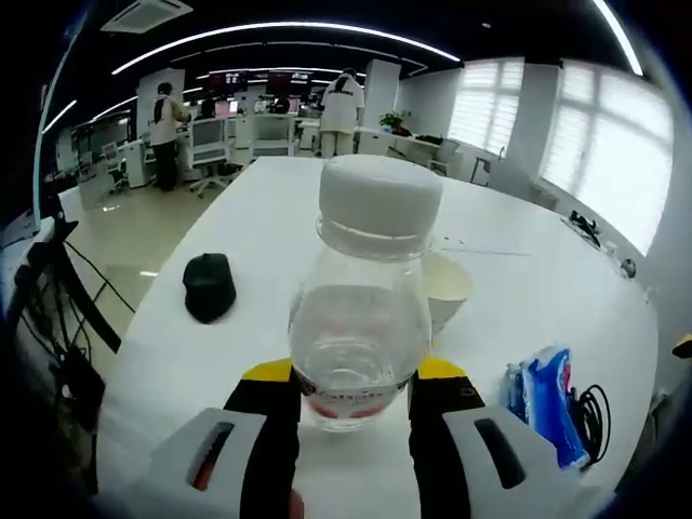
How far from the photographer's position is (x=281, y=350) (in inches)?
7.55

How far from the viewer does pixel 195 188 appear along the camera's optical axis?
227.6 centimetres

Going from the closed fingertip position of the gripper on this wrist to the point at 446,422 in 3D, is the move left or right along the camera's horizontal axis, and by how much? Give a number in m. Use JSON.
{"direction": "right", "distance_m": 0.030}

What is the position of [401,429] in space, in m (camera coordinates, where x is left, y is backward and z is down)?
(-0.039, -0.144, 0.140)

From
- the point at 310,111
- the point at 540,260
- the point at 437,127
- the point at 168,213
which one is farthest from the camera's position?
the point at 437,127

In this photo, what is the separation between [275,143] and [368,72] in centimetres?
442.6

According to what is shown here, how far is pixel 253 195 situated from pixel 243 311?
13.38 inches

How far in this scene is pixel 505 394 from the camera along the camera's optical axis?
6.62 inches

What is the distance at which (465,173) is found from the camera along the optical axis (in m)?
3.088

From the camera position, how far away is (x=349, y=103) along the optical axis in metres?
2.150

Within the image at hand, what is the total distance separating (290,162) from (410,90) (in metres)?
6.743

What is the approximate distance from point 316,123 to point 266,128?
763 mm

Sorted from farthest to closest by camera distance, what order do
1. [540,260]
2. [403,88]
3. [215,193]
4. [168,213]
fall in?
[403,88] → [215,193] → [168,213] → [540,260]

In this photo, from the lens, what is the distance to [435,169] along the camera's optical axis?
2891mm

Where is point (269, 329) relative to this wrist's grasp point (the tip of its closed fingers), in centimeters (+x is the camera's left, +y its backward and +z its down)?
(8.1, -8.5, 2.0)

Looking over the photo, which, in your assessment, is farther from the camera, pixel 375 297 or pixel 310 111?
pixel 310 111

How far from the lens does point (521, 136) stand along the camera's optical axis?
7.240ft

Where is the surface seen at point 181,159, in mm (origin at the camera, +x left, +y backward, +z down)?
(2218, -2108, -1265)

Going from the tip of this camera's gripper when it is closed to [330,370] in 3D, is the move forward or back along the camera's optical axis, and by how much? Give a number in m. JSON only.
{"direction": "back", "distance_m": 0.052}

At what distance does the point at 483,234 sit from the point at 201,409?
0.595 metres

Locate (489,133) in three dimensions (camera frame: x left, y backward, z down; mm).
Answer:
(-2239, -2872, -2053)

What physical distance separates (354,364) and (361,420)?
2.14 inches

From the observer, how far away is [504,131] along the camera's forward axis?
8.311 ft

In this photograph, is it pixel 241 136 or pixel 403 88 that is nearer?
pixel 241 136

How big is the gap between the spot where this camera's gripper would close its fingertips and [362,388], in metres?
0.051

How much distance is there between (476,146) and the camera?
3.236 metres

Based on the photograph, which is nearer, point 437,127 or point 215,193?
point 215,193
